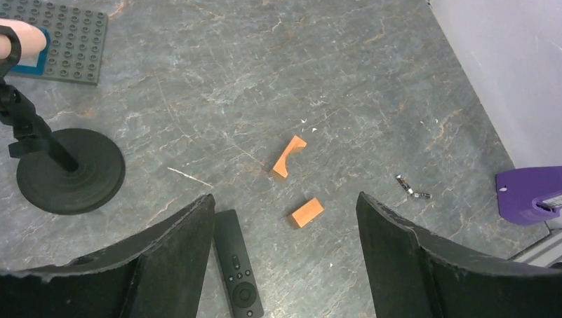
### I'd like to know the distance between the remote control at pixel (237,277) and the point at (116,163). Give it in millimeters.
about 220 mm

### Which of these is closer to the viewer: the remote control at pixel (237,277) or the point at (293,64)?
the remote control at pixel (237,277)

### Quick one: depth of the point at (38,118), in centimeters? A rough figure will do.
about 27 cm

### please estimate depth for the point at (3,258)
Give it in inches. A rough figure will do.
about 14 in

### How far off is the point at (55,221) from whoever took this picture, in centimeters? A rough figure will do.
about 37 cm

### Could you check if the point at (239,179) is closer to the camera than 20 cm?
no

